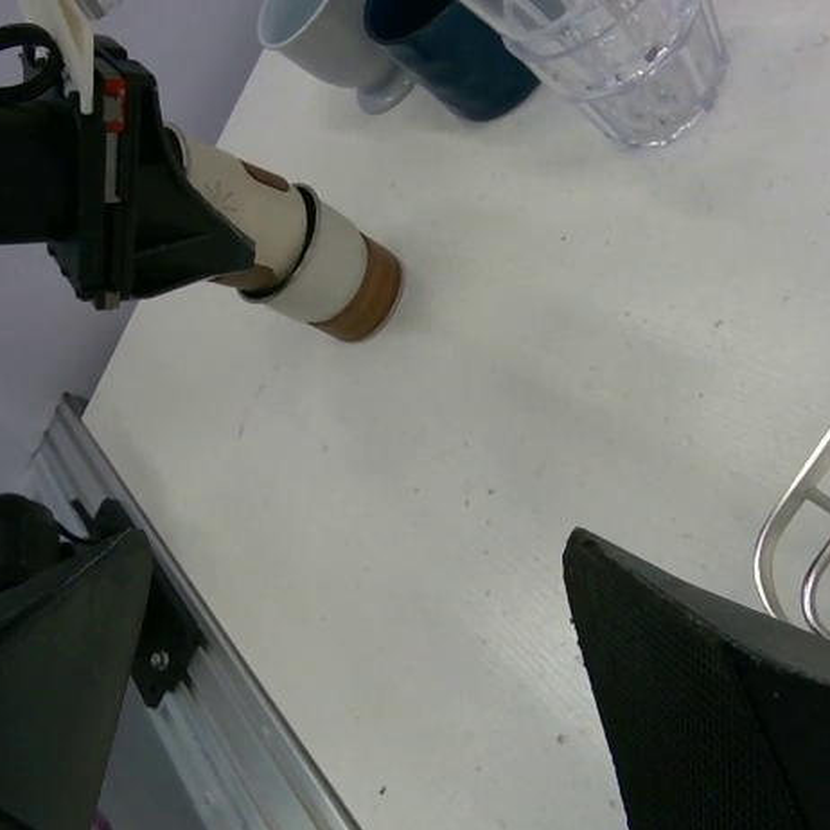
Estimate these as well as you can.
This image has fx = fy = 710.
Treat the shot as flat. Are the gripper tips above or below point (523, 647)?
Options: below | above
above
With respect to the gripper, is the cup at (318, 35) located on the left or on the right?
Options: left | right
left
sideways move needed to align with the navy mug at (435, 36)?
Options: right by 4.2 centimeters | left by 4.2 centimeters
right by 4.2 centimeters
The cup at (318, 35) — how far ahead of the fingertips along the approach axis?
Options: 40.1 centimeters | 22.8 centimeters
40.1 centimeters
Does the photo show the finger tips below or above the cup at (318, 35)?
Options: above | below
below
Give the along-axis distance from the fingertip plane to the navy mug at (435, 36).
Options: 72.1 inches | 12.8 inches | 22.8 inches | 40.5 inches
12.8 inches
